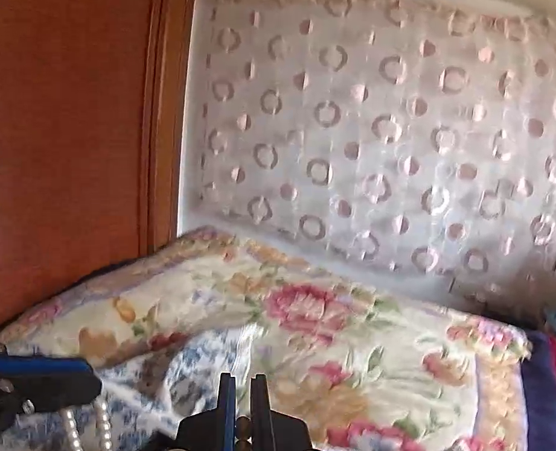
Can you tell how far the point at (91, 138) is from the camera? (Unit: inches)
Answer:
40.5 in
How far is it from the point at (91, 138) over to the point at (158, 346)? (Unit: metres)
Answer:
0.667 m
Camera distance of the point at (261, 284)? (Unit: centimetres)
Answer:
125.0 cm
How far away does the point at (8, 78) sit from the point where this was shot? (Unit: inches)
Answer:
27.6 in
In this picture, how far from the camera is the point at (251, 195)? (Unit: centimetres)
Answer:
223.4 cm
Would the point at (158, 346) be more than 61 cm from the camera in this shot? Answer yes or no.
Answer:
yes
